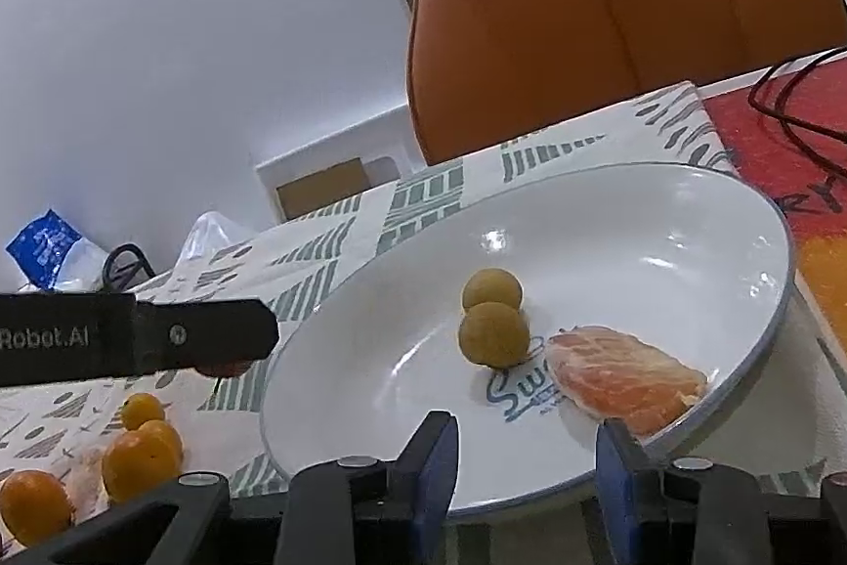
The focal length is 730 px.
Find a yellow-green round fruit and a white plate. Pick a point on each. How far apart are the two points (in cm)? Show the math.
Yellow-green round fruit: at (493, 332), depth ≈ 28.5 cm
White plate: at (678, 257), depth ≈ 29.2 cm
Gap across the image ≈ 8.0 cm
Depth gap = 29.2 - 28.5 = 0.7 cm
Distance = √(gap across the image² + depth gap²) = √(8.0² + 0.7²) = 8.0 cm
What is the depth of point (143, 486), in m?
0.278
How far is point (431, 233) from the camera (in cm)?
35.4
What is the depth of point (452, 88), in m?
0.722
